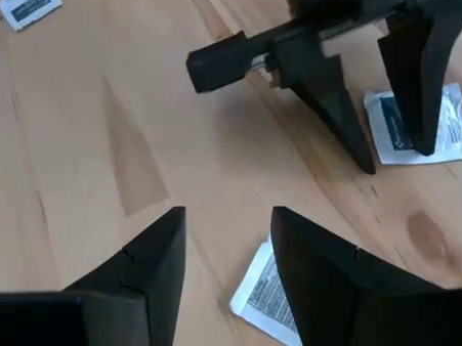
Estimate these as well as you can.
What is the forward (approach-axis) distance from the jaw tips to the small white packet seen at [458, 145]?
[A] 0.085 m [B] 0.048 m
-> A
Is the small white packet seen at [458, 145] to the gripper's left or to its right?
[A] left [B] right
-> B
